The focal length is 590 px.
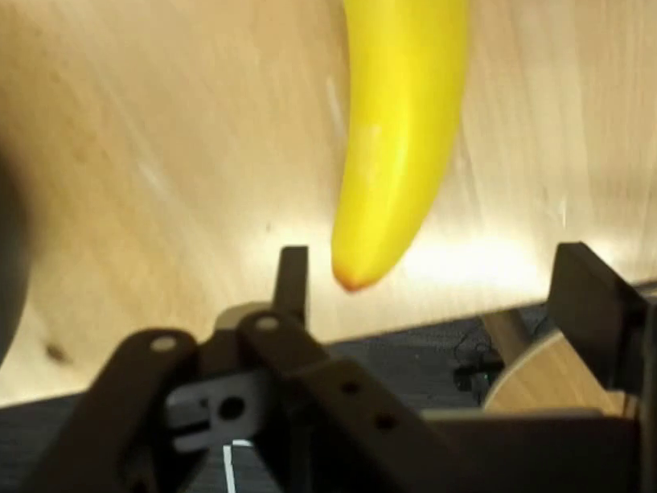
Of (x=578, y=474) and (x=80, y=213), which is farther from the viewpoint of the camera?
(x=80, y=213)

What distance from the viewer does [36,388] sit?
0.308m

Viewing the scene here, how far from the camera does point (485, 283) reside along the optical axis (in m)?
0.266

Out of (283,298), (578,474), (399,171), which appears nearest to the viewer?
(578,474)

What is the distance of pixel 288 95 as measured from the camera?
0.229 meters

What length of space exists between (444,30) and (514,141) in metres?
0.068

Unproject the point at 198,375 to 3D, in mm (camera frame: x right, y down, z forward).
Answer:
(-24, 24, 108)

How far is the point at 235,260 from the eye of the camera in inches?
10.53

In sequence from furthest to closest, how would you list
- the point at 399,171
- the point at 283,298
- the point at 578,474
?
the point at 399,171 → the point at 283,298 → the point at 578,474

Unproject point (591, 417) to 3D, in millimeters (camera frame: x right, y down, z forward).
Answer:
(42, 28, 93)

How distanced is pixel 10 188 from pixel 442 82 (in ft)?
0.600

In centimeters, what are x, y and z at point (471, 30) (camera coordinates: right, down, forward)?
(5.3, -8.0, 22.0)

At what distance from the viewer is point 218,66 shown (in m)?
0.227

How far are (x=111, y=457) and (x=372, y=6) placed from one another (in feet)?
0.498

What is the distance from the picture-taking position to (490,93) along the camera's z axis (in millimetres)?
229

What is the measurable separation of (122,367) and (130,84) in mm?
160

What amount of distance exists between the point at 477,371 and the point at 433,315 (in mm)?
977

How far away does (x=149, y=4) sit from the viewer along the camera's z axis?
220 millimetres

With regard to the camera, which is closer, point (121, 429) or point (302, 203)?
point (121, 429)

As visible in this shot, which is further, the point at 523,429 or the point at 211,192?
the point at 211,192

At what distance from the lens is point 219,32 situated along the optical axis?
222mm

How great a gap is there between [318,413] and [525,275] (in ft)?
0.647

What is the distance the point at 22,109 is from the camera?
244mm
